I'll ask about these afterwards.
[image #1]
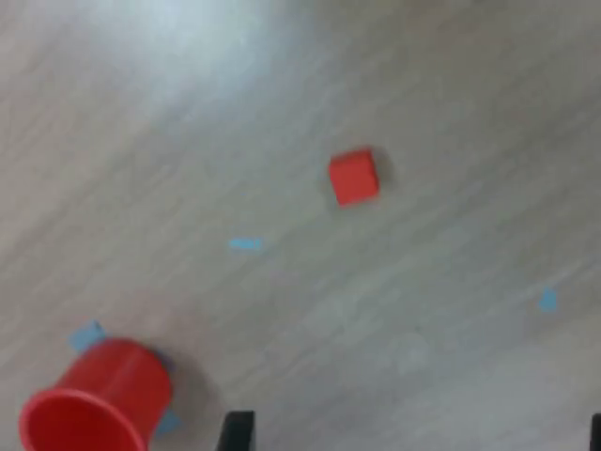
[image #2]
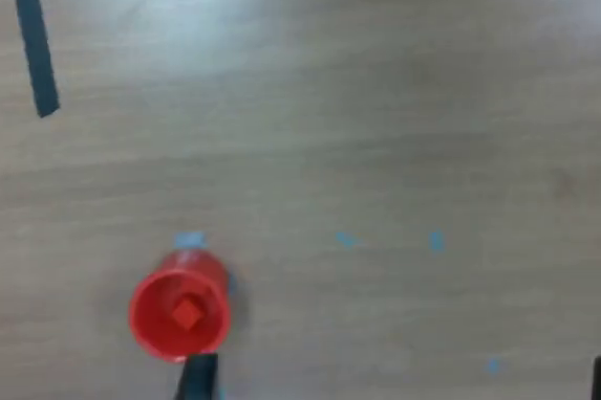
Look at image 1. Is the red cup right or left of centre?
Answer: Left.
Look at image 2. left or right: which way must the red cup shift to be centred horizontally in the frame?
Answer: Right.
